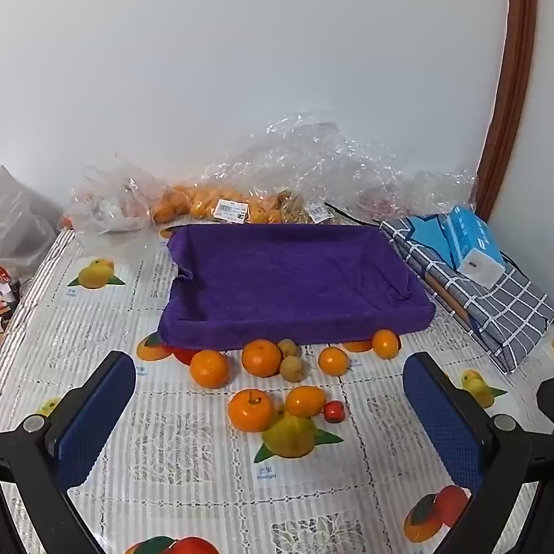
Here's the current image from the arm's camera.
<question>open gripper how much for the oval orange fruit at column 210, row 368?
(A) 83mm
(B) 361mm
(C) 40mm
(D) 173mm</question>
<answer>C</answer>
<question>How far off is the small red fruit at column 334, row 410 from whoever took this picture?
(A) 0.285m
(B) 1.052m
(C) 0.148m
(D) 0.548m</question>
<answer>A</answer>
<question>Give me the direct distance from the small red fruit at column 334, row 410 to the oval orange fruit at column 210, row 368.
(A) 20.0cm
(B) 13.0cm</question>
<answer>B</answer>
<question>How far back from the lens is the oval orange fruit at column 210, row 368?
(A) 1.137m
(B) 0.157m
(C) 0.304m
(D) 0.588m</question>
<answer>C</answer>
